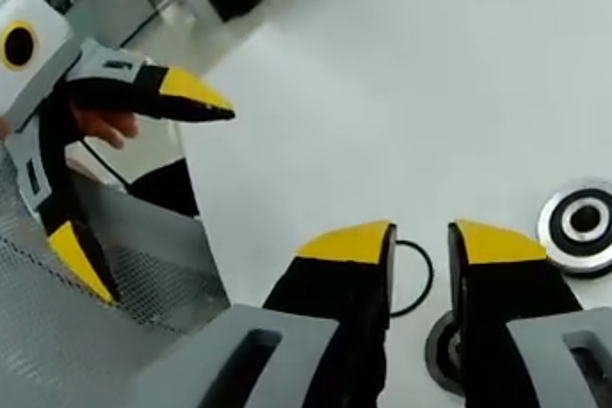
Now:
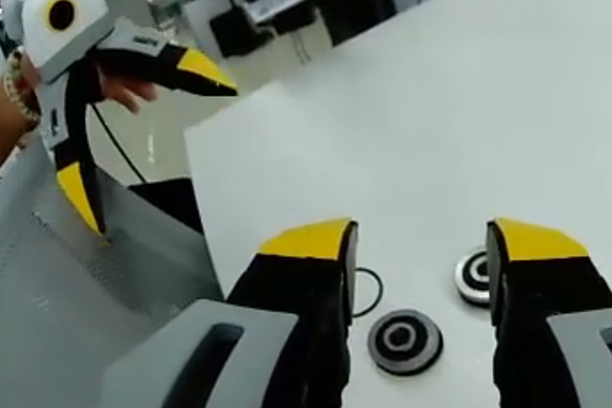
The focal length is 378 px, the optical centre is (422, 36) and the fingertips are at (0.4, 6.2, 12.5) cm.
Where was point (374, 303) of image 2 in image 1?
[422, 295]
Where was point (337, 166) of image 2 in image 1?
[340, 103]
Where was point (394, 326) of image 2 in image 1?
[443, 326]
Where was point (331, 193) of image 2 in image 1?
[342, 135]
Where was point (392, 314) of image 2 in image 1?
[444, 310]
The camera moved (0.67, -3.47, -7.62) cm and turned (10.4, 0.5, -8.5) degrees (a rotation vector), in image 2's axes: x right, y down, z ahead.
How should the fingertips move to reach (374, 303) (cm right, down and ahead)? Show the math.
Same point in image 1: (422, 295)
Lens distortion: too large to triangulate
Depth by eye: about 20.4 cm
Right of the camera: about -3.2 cm
Down from the camera: about 17.7 cm
Offset = (right, down, depth) - fingertips = (-3.2, 17.7, 20.4) - (0.4, 6.2, 12.5) = (-3.6, 11.5, 7.9) cm
If I closed now, would that point be between the fingertips? no
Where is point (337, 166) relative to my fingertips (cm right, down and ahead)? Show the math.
Same point in image 1: (340, 103)
Lens distortion: too large to triangulate
Depth by eye: about 35.6 cm
Right of the camera: about -8.6 cm
Down from the camera: about 13.0 cm
Offset = (right, down, depth) - fingertips = (-8.6, 13.0, 35.6) - (0.4, 6.2, 12.5) = (-9.0, 6.8, 23.1) cm
If I closed now, would that point be between the fingertips? no
